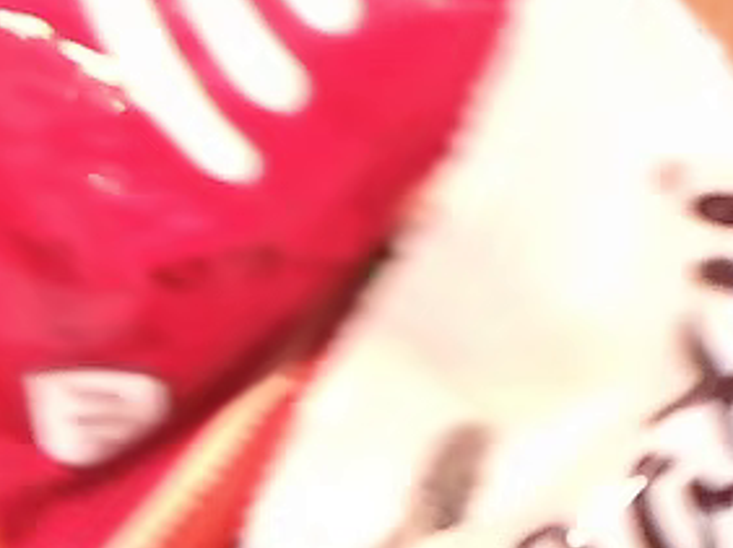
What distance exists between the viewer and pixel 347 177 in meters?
0.103

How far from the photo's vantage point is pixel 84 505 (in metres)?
0.120

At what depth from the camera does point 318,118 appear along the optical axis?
10.1 centimetres

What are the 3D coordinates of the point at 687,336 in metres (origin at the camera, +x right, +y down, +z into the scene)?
(0.025, 0.005, 0.090)

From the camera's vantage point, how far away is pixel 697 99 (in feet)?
0.308

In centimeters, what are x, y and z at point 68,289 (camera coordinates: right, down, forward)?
(-2.6, 0.1, 10.4)

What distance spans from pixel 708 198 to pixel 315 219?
3.3cm

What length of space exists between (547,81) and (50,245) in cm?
4.4

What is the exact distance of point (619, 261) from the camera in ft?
0.300

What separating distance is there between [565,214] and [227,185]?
29 millimetres

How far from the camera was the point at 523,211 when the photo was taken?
0.301 feet

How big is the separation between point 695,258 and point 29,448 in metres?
0.067

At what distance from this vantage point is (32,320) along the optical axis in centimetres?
10.7

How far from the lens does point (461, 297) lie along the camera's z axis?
0.087m

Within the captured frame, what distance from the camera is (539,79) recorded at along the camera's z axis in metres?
0.093

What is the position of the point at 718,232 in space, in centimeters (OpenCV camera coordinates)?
(2.7, -0.3, 9.2)
